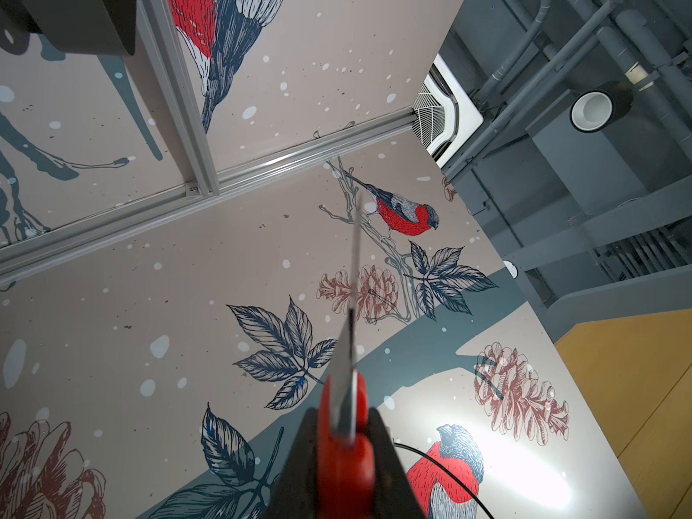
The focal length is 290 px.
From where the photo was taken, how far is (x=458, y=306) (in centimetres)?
63.9

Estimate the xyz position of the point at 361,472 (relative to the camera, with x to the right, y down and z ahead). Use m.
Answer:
(0.003, 0.044, 0.066)

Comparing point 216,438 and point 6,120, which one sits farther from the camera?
point 216,438

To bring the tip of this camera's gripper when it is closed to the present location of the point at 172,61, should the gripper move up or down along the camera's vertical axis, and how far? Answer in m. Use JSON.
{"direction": "up", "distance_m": 0.253}

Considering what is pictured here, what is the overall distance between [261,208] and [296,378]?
0.32 metres

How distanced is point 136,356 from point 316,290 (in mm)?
322

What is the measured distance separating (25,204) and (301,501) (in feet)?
1.96

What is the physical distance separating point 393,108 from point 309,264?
0.43 meters

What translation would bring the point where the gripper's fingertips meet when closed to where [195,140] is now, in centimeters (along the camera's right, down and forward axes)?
(-21.7, -21.1, 32.0)

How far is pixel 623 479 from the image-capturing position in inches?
24.75

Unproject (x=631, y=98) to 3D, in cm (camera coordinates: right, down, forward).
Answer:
(122.8, -65.0, 126.5)

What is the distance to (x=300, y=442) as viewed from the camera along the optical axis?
0.240 ft

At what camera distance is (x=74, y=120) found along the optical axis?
0.36 m

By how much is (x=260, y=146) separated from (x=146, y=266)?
0.981 feet

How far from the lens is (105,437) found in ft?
1.46

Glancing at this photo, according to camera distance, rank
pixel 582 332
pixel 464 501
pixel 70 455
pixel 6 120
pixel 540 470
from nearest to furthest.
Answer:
1. pixel 6 120
2. pixel 70 455
3. pixel 464 501
4. pixel 540 470
5. pixel 582 332

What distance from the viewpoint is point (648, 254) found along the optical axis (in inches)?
63.42

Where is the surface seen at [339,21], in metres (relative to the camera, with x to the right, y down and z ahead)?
(-0.010, -0.339, 0.435)

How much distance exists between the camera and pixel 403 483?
0.06m

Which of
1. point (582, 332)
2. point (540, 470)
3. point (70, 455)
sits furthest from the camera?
point (582, 332)

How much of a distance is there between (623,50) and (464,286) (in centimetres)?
143.2

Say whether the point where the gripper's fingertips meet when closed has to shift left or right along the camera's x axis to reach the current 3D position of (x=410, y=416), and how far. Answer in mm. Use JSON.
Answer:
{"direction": "right", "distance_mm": 123}

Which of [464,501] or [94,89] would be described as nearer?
[94,89]

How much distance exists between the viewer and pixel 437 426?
0.56 metres

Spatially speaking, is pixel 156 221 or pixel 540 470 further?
pixel 540 470

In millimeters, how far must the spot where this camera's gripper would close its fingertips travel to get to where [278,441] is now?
479

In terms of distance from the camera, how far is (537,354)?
653 millimetres
